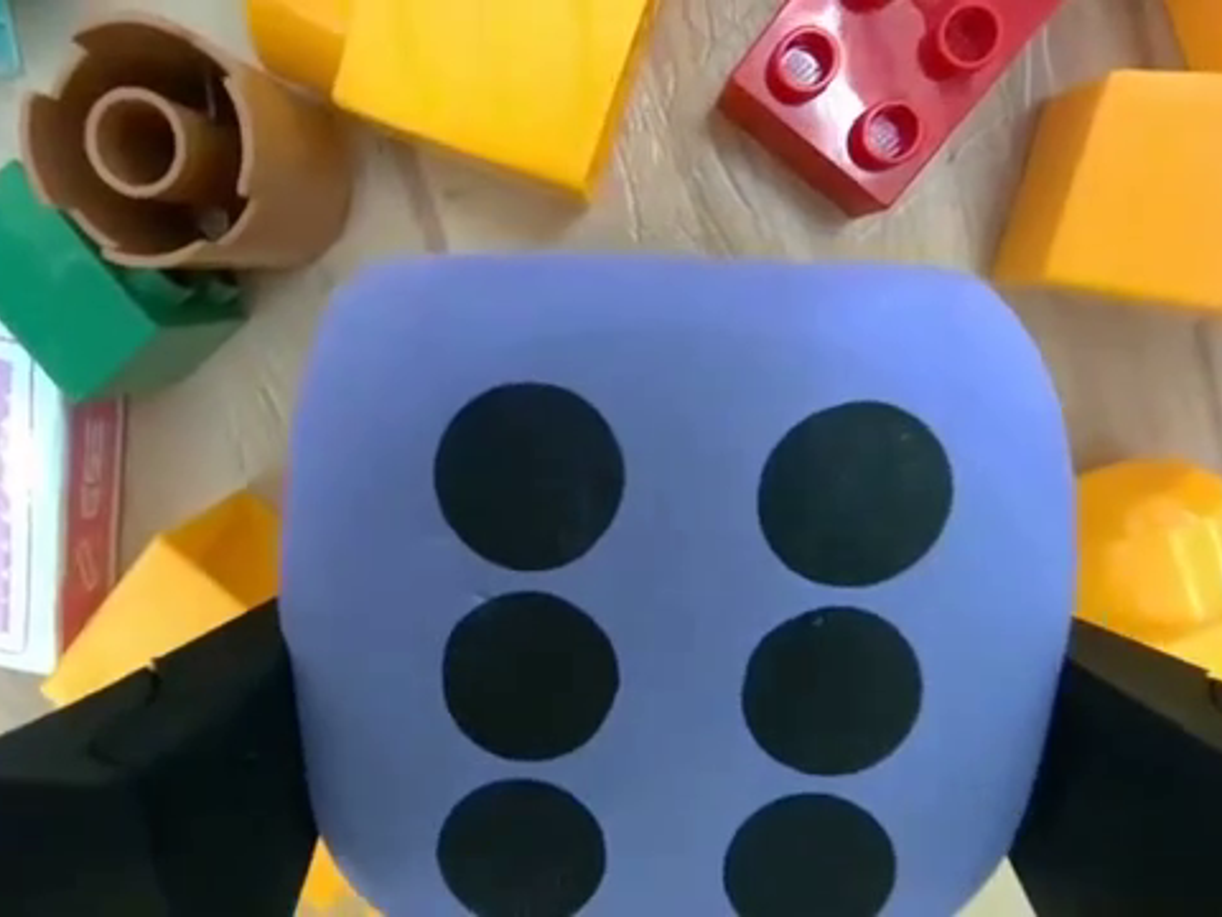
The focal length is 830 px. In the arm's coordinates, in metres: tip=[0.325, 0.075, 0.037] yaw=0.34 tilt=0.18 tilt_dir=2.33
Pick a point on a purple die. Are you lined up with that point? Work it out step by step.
Purple die: at (678, 538)
Spot straight below the gripper: (656, 604)
Offset right in the image ≈ 0.001 m
Offset up in the image ≈ 0.018 m
Image right, in the arm's axes = (cos(yaw), sin(yaw)) = (cos(0.34), sin(0.34)) = (0.943, 0.333)
Image up, in the arm's axes = (-sin(yaw), cos(yaw)) = (-0.333, 0.943)
Move = offset right × image right + offset up × image up = 0.001 × (0.943, 0.333) + 0.018 × (-0.333, 0.943) = (-0.005, 0.017) m
Goal = tip + move = (0.325, 0.075) + (-0.005, 0.017) = (0.320, 0.092) m
Length of the move = √((-0.005)² + 0.017²) = 0.018 m
Lined up (within 0.02 m)? 0.018 < 0.02, so yes
